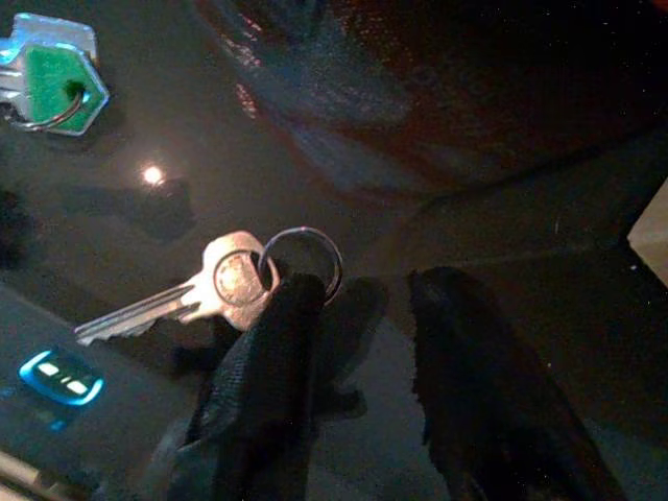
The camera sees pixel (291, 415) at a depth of 2.5 in.
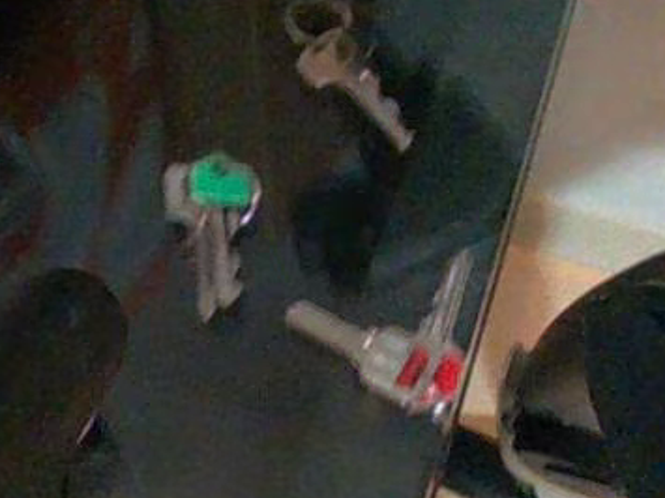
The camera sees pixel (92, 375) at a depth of 3.5 in.
